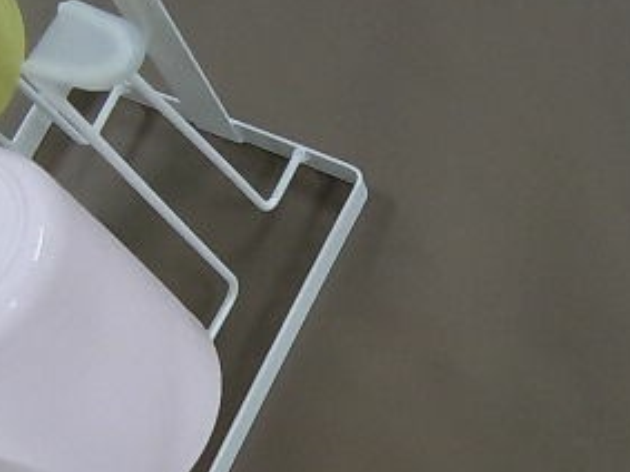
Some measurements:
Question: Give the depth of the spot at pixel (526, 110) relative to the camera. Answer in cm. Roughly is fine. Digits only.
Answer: 39

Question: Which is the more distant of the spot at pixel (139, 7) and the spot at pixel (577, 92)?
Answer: spot at pixel (577, 92)

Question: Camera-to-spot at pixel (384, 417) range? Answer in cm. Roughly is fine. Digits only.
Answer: 36

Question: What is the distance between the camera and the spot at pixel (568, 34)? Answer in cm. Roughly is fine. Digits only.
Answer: 40

